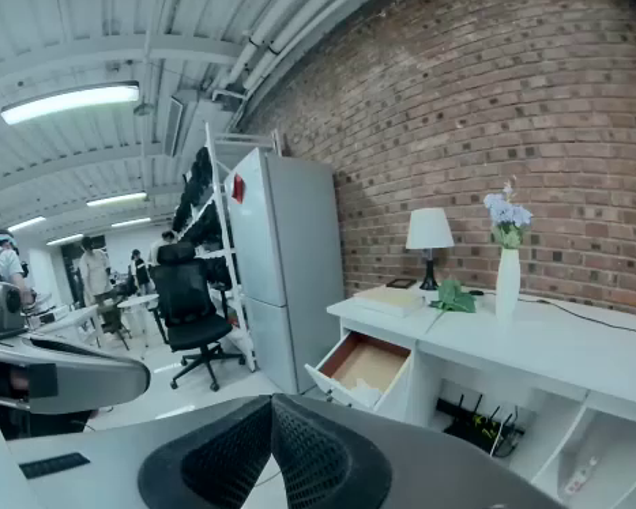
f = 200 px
Compute the depth of point 225,384 in camera coordinates. Answer in a sentence. -> The camera is 1.30 m from point 225,384.
Tell me if point 417,150 is beyond 0.5 m from the camera. -> Yes
What's the distance between point 225,384 and point 362,342? Tell me briefly. -> Close to 1.18 m.
How much distance separates the camera from point 195,184? Answer in a sentence. -> The depth is 1.61 m.
Where along the depth axis is point 249,110, counting from the camera? Answer in a sentence. -> Point 249,110 sits about 2.07 m away.
